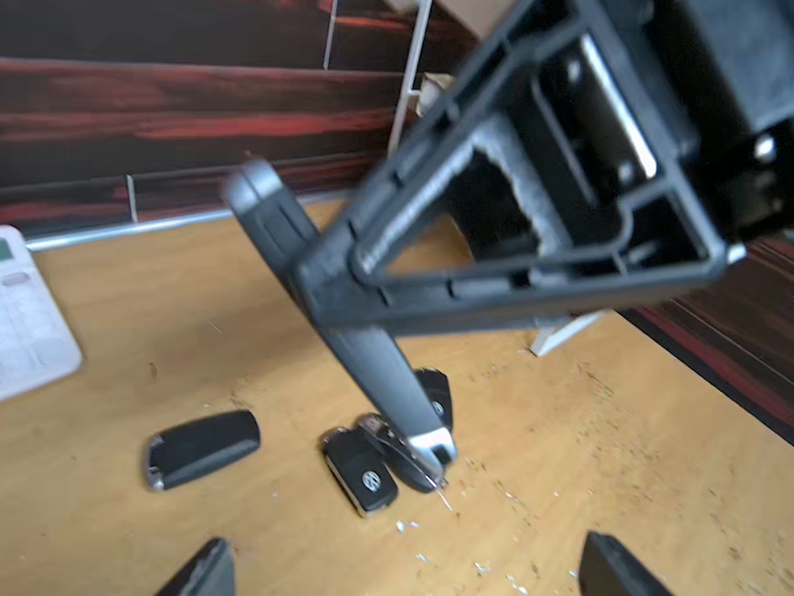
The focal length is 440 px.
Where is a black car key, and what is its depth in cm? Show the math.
Position in the image: (353, 459)
Opposite edges: (336, 429), (383, 507)
Apparent size = √((383 - 336)² + (507 - 429)²) = 91 px
Physical size ≈ 6.4 cm
Distance = focal length × physical size / apparent size = 440 × 6.4 / 91 = 30.9 cm
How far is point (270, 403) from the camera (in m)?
0.37
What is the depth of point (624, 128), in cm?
8.6
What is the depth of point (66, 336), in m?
0.34
